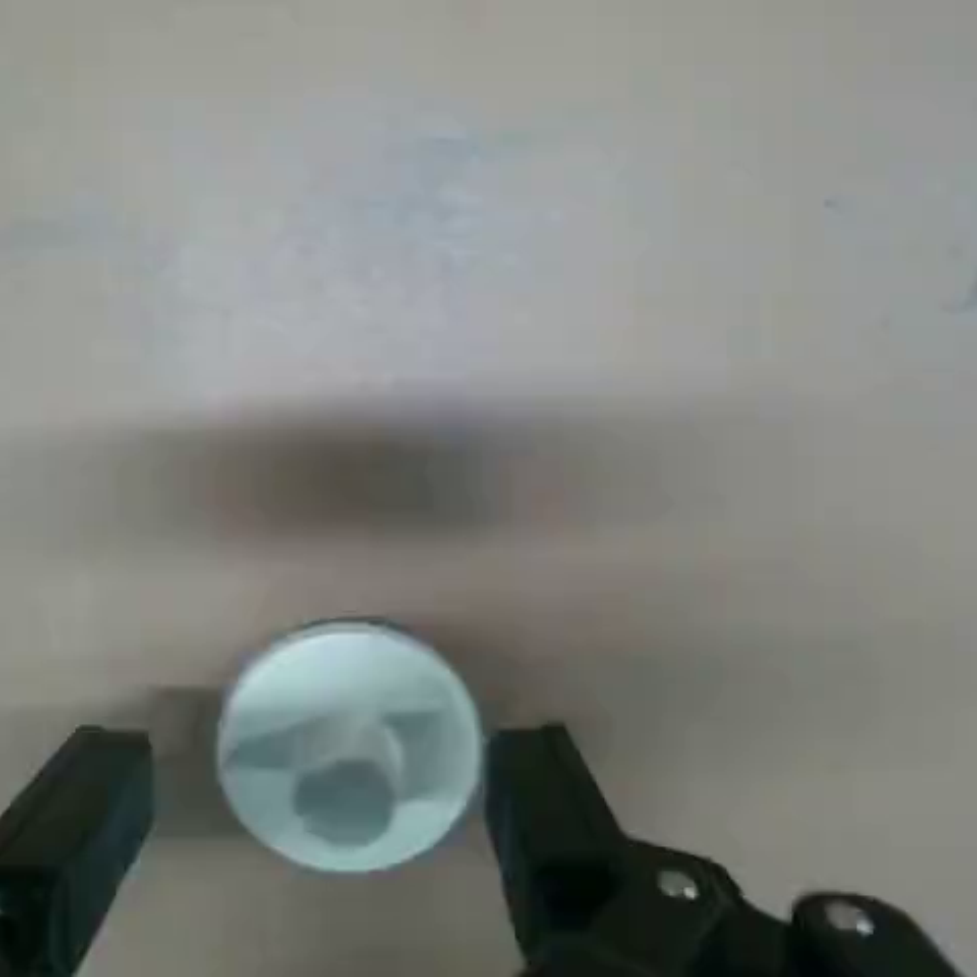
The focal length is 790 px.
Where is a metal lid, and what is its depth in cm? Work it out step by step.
Pixel: (349, 750)
Opposite edges: (350, 621), (350, 872)
Apparent span = 872 - 621 = 251 px
Actual span ~ 5.9 cm
Depth = focal length * actual span / apparent span = 790 * 5.9 / 251 = 18.6 cm
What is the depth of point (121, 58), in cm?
16.6
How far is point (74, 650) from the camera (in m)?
0.185
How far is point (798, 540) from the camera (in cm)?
18.1
